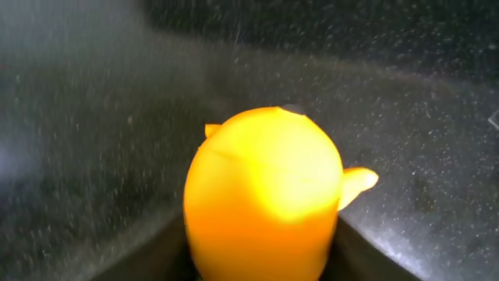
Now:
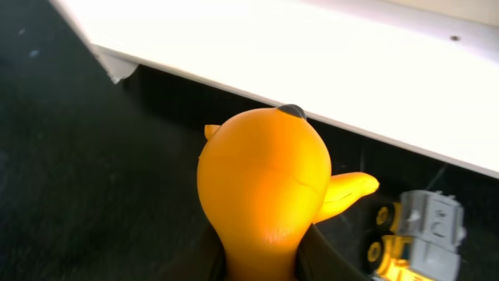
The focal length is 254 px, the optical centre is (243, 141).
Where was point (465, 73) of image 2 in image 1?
out of view
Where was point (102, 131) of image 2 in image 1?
[103, 51]
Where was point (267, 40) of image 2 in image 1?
out of view
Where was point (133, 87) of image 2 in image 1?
out of view
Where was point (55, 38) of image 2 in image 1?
out of view
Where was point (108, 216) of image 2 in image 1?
[143, 167]
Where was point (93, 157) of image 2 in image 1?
[101, 89]
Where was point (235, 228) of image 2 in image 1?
moved
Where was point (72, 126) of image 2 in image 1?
[61, 52]
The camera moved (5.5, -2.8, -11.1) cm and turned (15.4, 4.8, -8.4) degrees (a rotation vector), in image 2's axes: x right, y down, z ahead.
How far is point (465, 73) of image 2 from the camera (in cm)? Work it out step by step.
Same point in image 1: out of view, so can't triangulate
Depth by eye ≈ 28.4 cm
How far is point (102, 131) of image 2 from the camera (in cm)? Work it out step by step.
Same point in image 1: (103, 51)
Lens distortion: small
Without the rotation = (103, 51) rotated by (-15.4, -4.8, 8.4) degrees = (94, 100)
Shift in y = 100 - 131 = -31 px
Pixels from centre = 100 - 141 = -41 px
Depth = (focal length · move down - pixels from centre · move ahead) / shift = (254 · (-2.8) - (-41) · (-11.1)) / (-31) = (-711.2 - 455.1) / (-31) = -1166.3 / (-31) = 37.6 cm
